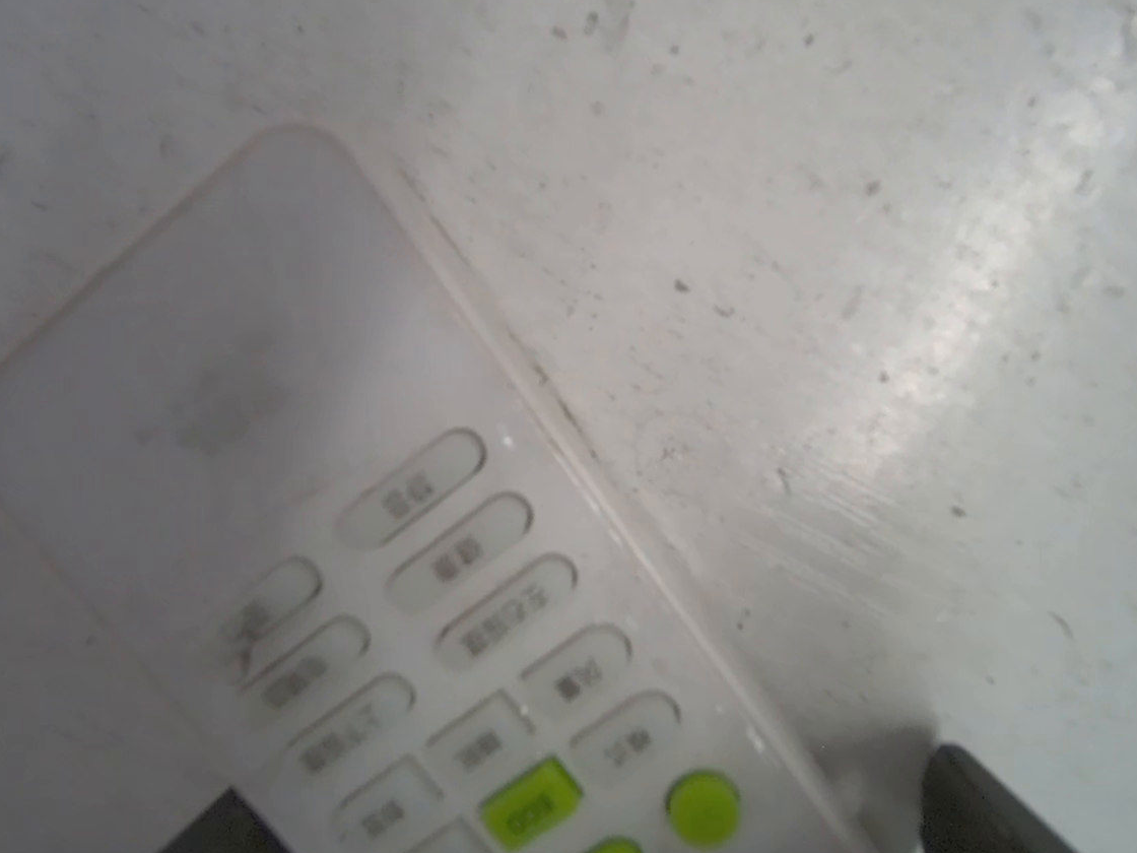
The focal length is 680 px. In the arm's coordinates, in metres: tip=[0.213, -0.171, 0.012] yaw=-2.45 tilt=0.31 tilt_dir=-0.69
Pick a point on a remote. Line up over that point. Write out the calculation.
Remote: pixel (286, 460)
Where the gripper would land: (595, 788)
Error right in the picture: about -0.031 m
Error up in the picture: about 0.048 m
Picture right, in the arm's axes = (cos(yaw), sin(yaw)) = (cos(-2.45), sin(-2.45)) = (-0.770, -0.638)
Picture up, in the arm's axes = (-sin(yaw), cos(yaw)) = (0.638, -0.770)
Move = error right * picture right + error up * picture up = -0.031 * (-0.770, -0.638) + 0.048 * (0.638, -0.770) = (0.054, -0.017) m
Target = tip + move = (0.213, -0.171) + (0.054, -0.017) = (0.267, -0.188) m
Length of the move = sqrt(0.054^2 + (-0.017)^2) = 0.057 m
Lined up before moving (within 0.02 m)? 0.057 >= 0.02, so no
